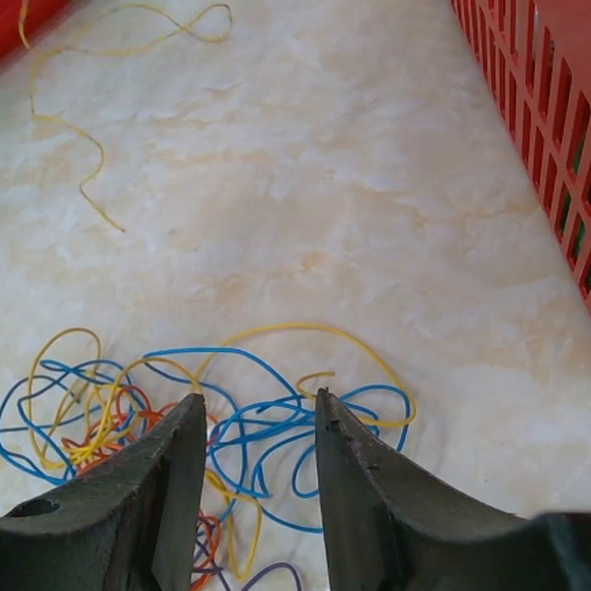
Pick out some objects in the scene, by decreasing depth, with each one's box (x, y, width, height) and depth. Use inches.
1. yellow string: [26, 328, 76, 143], 12.2 in
2. yellow string: [75, 358, 127, 98], 11.4 in
3. yellow string: [205, 470, 58, 111], 9.6 in

